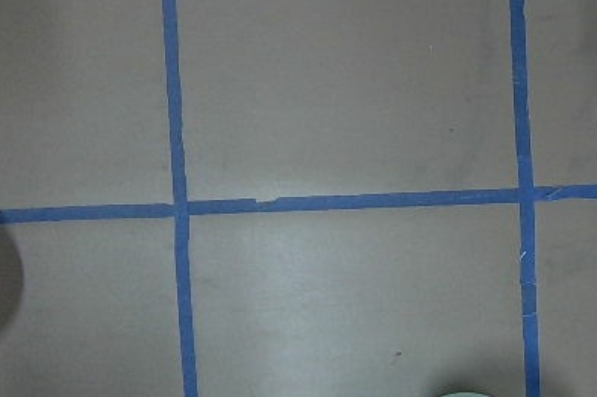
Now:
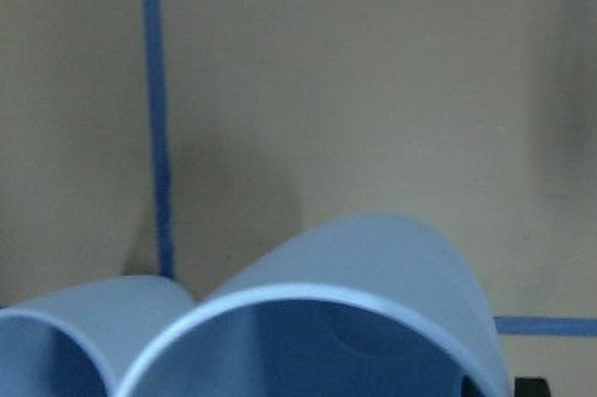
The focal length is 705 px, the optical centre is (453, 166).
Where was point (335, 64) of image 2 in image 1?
[306, 3]
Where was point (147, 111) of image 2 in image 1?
[165, 44]
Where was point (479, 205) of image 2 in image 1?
[416, 105]
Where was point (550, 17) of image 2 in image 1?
out of view
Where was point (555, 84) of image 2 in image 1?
[469, 12]
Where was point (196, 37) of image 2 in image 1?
out of view
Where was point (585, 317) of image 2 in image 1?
[498, 187]
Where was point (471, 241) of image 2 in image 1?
[411, 133]
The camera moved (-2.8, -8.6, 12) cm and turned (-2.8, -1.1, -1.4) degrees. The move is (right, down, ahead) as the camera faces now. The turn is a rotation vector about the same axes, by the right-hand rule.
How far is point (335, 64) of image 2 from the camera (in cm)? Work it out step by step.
Match in image 1: (306, 3)
Lens distortion: small
With the camera's turn undone = (306, 3) rotated by (2.8, 1.1, 1.4) degrees = (323, -36)
Disparity in y = -36 - 64 = -100 px
Pixels from centre = -36 - 166 = -202 px
Depth = (focal length * move down - pixels from centre * move ahead) / disparity = (705 * (-8.6) - (-202) * 12) / (-100) = (-6063 - (-2424)) / (-100) = -3639 / (-100) = 36.4 cm
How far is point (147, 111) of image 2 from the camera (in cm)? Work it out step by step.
Match in image 1: (165, 44)
Lens distortion: small
With the camera's turn undone = (165, 44) rotated by (2.8, 1.1, 1.4) degrees = (181, 2)
Disparity in y = 2 - 111 = -109 px
Pixels from centre = 2 - 166 = -164 px
Depth = (focal length * move down - pixels from centre * move ahead) / disparity = (705 * (-8.6) - (-164) * 12) / (-109) = (-6063 - (-1968)) / (-109) = -4095 / (-109) = 37.6 cm
